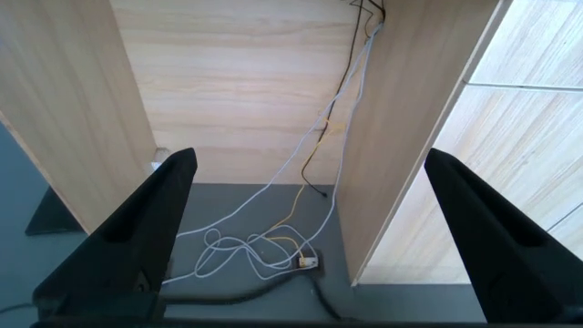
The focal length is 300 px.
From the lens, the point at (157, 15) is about 0.837 metres away.
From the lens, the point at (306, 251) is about 1.147 metres away.
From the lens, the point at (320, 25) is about 0.873 metres away.
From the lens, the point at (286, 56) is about 0.937 metres away.
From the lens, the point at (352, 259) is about 1.055 metres away.
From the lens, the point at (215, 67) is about 0.953 metres away.
